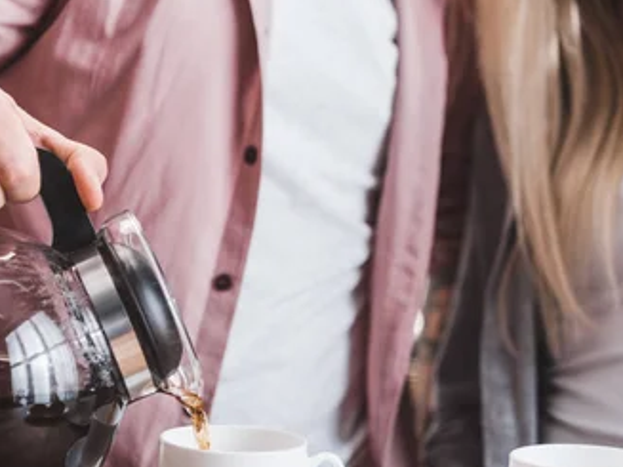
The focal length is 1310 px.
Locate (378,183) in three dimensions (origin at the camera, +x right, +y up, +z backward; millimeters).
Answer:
(83, 62, -1631)

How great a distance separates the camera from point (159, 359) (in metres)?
0.86

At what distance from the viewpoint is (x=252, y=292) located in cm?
155

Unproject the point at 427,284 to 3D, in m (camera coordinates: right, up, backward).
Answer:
(0.16, -0.07, -1.82)

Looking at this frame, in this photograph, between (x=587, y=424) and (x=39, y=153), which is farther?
(x=587, y=424)

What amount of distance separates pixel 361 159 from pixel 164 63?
0.93ft

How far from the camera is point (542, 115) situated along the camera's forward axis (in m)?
1.65

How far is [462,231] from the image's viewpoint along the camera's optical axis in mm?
1823

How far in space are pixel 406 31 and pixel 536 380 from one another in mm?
467

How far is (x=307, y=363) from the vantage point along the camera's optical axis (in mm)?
1573

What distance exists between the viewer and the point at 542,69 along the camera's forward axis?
166cm

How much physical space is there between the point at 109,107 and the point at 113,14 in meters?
0.11

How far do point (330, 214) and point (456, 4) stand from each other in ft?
1.27

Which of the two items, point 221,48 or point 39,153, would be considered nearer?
point 39,153

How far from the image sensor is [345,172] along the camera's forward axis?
1596 millimetres

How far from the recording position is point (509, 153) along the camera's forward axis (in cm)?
165

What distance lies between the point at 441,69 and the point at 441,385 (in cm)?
42

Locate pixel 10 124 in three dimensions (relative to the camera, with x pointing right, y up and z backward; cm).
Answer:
(-20, 7, -86)

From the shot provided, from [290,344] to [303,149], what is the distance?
23cm

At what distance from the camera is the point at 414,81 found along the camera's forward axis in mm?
1621

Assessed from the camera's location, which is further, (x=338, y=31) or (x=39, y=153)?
(x=338, y=31)
